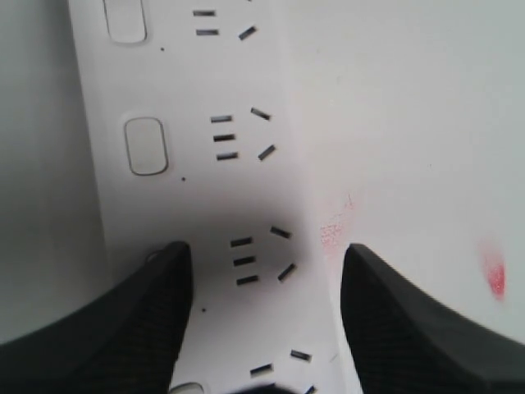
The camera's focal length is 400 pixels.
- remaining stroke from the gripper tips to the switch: 2cm
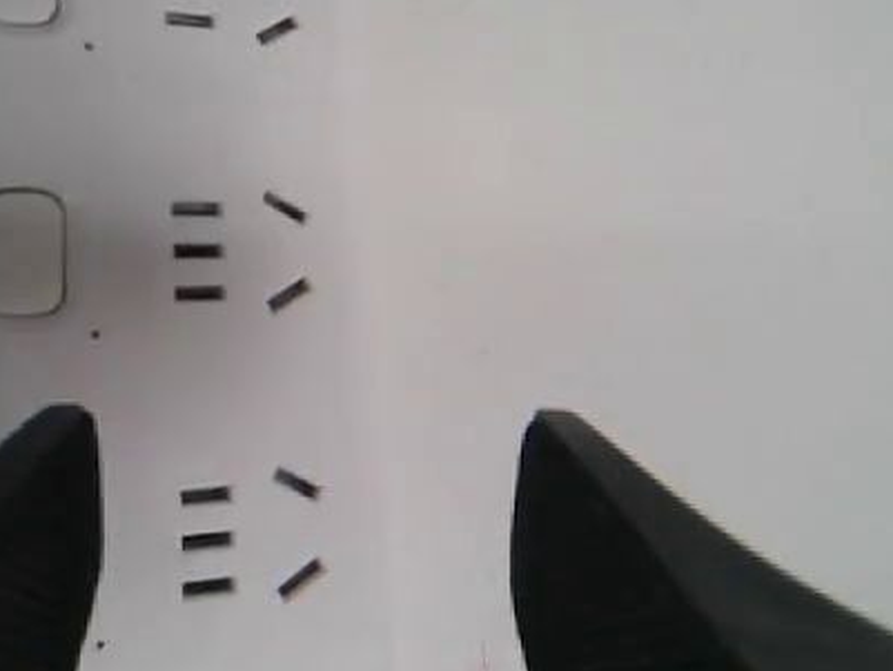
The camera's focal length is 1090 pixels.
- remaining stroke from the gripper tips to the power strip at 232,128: 6cm
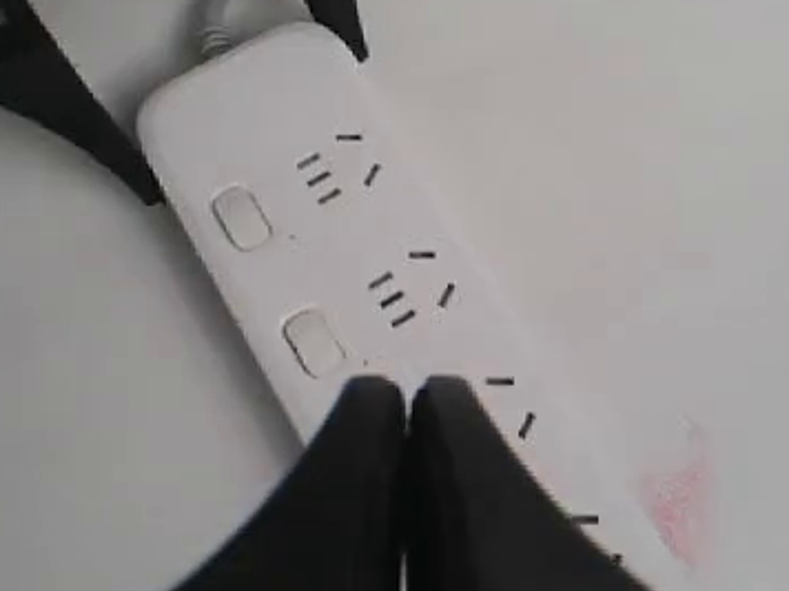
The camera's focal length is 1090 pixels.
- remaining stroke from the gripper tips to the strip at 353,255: 18cm
